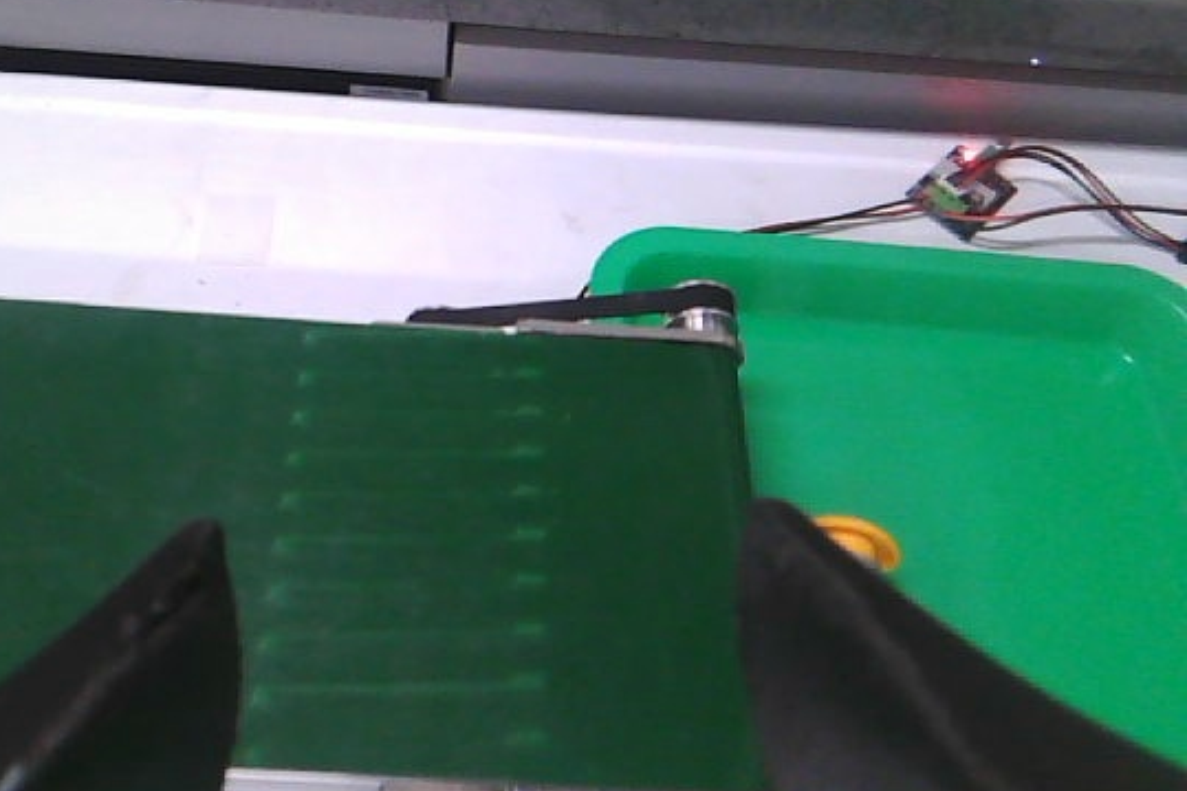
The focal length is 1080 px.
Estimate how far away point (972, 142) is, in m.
0.542
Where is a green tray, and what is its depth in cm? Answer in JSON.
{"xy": [1011, 410], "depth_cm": 44.9}
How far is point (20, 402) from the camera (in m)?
0.347
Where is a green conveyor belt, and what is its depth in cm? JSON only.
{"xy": [221, 496], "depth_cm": 33.3}
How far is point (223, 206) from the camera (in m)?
0.489
